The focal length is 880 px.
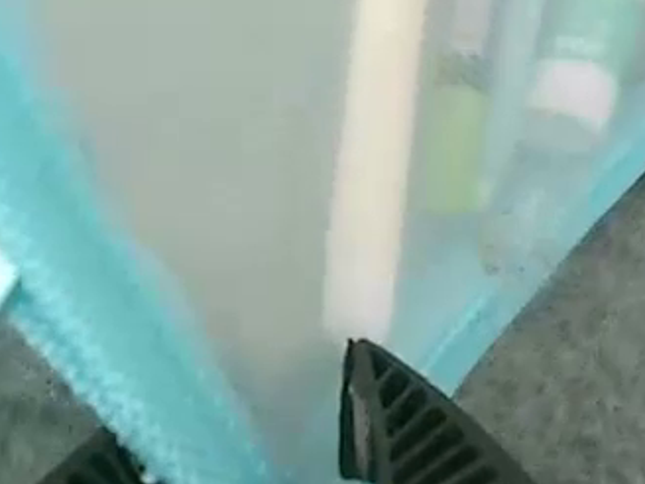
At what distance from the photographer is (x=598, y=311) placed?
0.685ft

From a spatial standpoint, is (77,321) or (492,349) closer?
(77,321)

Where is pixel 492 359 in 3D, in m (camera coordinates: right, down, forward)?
(0.040, 0.027, 0.204)

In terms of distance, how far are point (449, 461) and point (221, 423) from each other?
2.7cm

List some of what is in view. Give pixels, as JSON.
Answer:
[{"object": "translucent teal-zipped plastic pouch", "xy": [201, 67]}]

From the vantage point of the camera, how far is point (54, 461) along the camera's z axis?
190 mm

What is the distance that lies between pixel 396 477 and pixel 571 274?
119 millimetres

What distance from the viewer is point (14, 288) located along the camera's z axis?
8.6 centimetres

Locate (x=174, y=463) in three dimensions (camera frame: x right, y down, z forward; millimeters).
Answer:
(-16, 24, 98)

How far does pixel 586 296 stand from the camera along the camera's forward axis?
209 millimetres

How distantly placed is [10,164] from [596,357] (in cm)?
15.9

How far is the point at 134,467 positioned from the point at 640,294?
0.147 meters

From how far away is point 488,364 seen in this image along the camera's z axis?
0.669ft

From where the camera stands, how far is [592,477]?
0.203 metres

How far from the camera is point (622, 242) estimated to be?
8.35 inches

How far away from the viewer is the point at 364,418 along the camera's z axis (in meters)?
0.115
